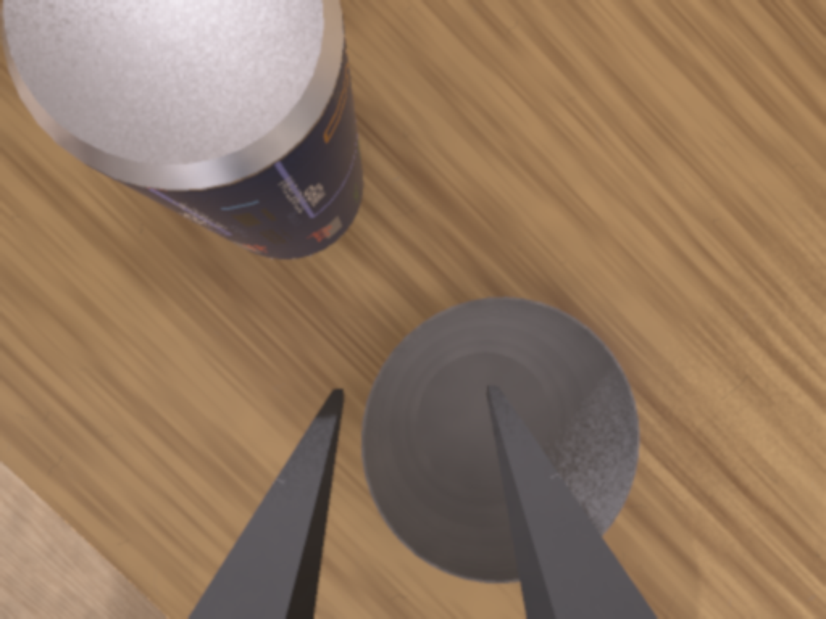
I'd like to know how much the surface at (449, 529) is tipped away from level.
49 deg.
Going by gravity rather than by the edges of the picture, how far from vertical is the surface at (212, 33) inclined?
90 deg.
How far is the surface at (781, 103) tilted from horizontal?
0 deg.
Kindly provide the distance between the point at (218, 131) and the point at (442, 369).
13.8 centimeters.
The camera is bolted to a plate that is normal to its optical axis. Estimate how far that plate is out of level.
5 deg.
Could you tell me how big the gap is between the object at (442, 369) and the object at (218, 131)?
5.4 centimeters.
